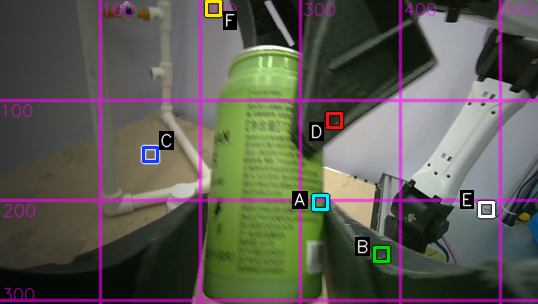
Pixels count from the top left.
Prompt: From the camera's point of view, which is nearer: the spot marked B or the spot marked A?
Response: The spot marked B

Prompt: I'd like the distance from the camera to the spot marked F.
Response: 803 mm

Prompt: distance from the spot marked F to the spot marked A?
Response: 824 mm

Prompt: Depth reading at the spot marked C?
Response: 710 mm

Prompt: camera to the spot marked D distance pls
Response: 114 mm

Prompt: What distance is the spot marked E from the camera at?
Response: 712 mm

